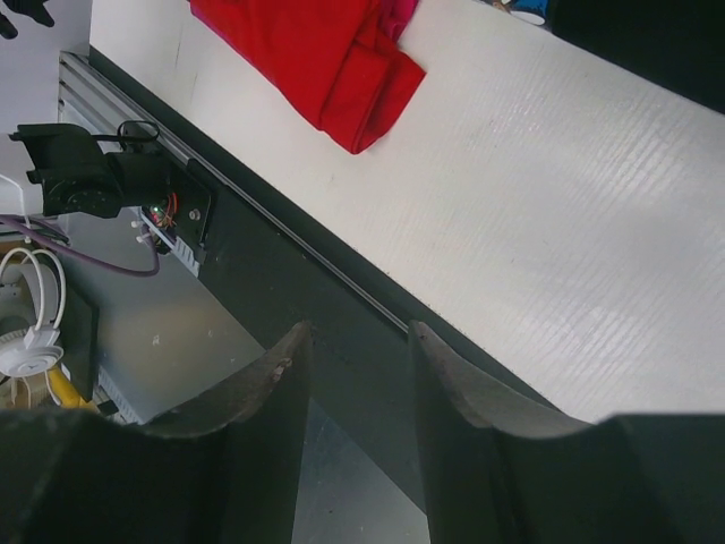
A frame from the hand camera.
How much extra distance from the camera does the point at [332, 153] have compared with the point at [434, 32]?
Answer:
Looks like 0.074 m.
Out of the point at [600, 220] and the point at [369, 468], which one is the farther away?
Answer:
My answer is the point at [369, 468].
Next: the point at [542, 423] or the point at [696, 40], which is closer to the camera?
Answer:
The point at [542, 423], by the look of it.
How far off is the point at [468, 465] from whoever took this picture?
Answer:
Estimated at 0.066 m.
